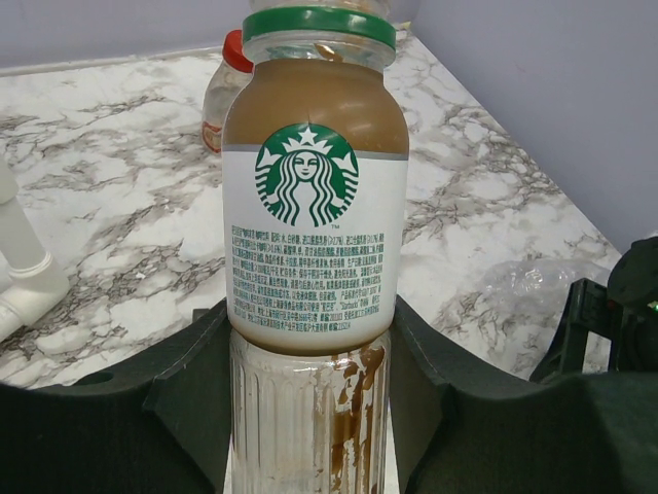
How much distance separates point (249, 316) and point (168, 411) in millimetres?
33

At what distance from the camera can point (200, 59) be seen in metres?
0.582

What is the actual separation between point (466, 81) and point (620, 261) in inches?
22.91

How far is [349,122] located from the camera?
0.304ft

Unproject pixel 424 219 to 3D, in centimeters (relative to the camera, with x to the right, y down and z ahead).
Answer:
(12.5, -4.4, 54.8)

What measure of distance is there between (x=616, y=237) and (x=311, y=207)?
76.4 centimetres

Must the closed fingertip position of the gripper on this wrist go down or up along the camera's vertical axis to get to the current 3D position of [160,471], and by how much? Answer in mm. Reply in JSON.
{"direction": "down", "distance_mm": 22}

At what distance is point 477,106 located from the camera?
736 mm

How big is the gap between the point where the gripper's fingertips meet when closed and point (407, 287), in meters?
0.349

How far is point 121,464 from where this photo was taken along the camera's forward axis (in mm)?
61

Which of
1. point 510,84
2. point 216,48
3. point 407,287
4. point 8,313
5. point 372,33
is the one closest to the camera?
point 372,33

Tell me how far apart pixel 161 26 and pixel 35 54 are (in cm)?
15.9

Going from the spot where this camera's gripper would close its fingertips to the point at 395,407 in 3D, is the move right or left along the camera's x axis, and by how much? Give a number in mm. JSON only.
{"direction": "right", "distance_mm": 26}

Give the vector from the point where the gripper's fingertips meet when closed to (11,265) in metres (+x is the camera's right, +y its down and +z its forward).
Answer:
(-0.245, -0.009, 0.163)

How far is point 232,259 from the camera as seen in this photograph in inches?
4.19

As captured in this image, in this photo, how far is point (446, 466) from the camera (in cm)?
7.0

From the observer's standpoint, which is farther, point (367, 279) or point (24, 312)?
point (24, 312)

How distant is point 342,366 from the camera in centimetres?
10.5

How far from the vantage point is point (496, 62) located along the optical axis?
2.402 ft

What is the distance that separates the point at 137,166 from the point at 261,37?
419 mm

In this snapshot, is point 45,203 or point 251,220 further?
point 45,203

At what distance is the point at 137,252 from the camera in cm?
40.6

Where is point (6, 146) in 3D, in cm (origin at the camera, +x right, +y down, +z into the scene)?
(-34.6, -11.2, 42.3)

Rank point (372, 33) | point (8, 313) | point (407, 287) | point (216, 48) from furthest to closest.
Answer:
point (216, 48)
point (407, 287)
point (8, 313)
point (372, 33)

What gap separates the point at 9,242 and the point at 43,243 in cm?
9.2

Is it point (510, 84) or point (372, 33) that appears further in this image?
point (510, 84)

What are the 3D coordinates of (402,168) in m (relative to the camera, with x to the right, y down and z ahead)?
(0.018, -0.022, 0.106)
